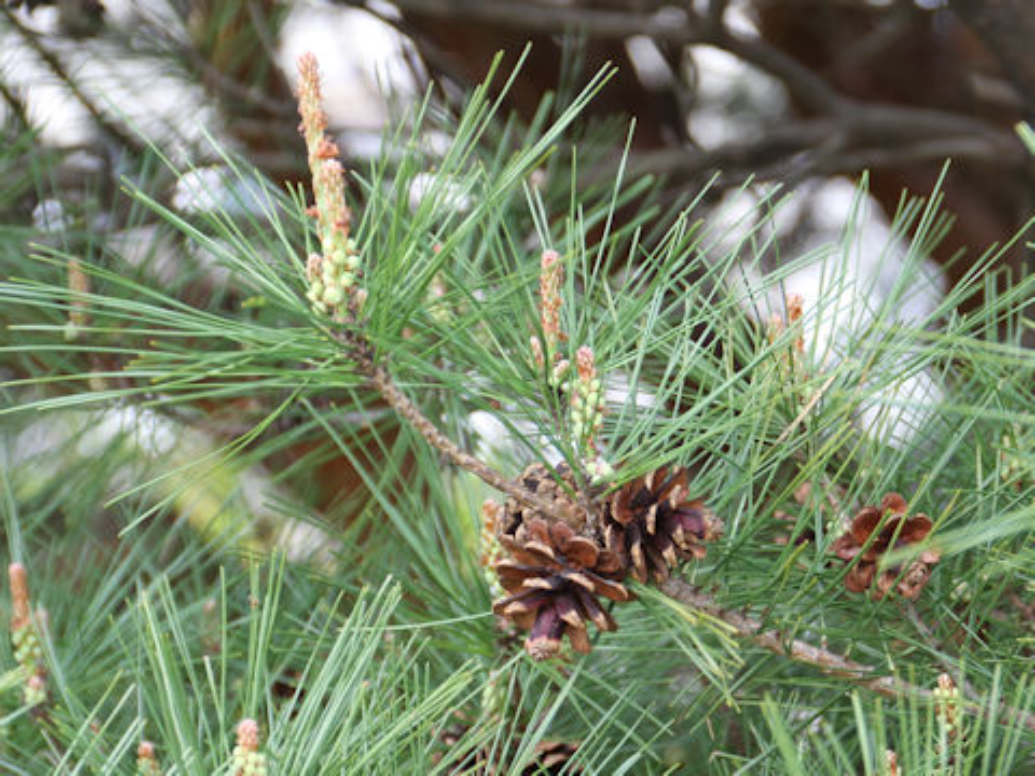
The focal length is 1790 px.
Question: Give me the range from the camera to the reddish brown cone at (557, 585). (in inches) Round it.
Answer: 23 inches.

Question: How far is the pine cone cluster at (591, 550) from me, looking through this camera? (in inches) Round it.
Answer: 23 inches.

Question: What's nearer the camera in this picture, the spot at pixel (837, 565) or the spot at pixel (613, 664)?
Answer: The spot at pixel (837, 565).

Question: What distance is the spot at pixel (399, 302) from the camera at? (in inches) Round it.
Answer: 23 inches.

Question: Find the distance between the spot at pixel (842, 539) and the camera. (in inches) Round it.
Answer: 24 inches.

